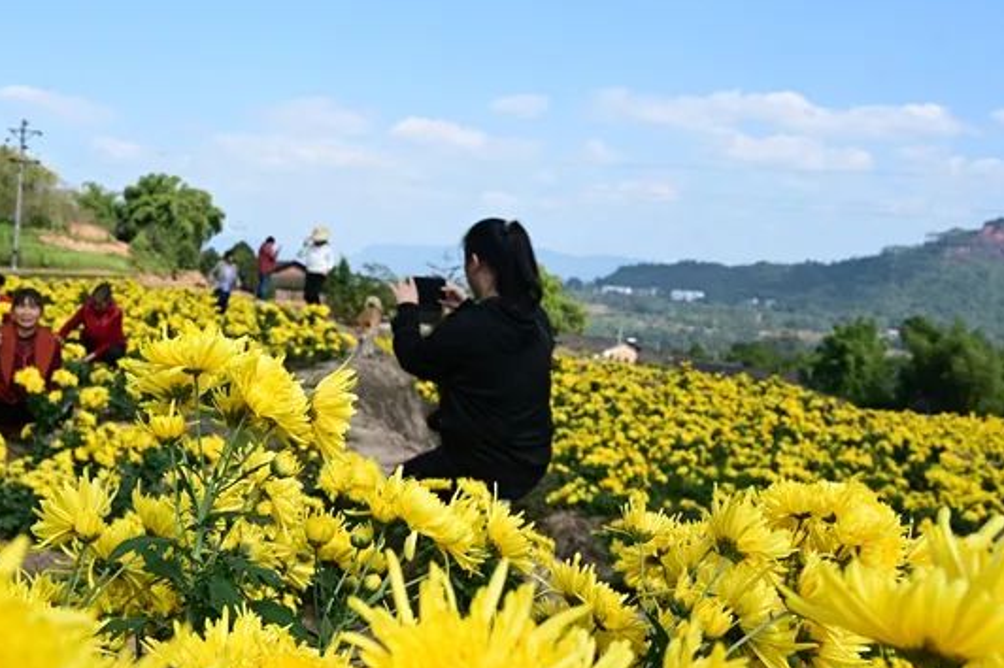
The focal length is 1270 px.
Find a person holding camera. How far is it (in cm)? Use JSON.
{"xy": [484, 365], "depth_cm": 437.4}
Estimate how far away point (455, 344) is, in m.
4.32
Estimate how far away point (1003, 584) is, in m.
1.51
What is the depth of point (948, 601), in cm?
150.2
